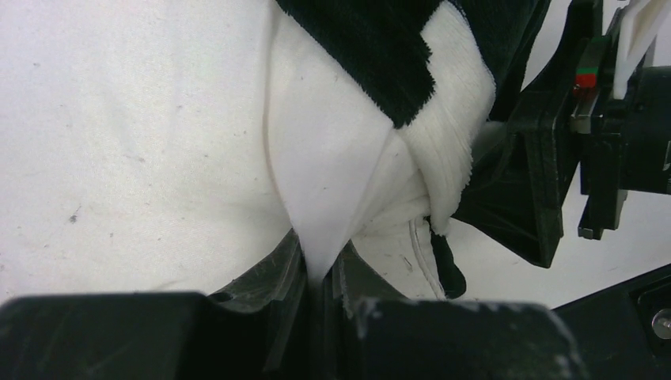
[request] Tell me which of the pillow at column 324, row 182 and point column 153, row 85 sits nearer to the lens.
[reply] pillow at column 324, row 182
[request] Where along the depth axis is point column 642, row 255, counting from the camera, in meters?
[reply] 0.328
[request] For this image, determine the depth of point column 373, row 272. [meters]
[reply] 0.092
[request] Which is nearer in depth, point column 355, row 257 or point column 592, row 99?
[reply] point column 355, row 257
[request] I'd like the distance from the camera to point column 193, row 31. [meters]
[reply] 0.302
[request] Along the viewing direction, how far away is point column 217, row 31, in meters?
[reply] 0.302
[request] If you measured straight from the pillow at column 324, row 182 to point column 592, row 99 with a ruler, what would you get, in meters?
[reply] 0.110
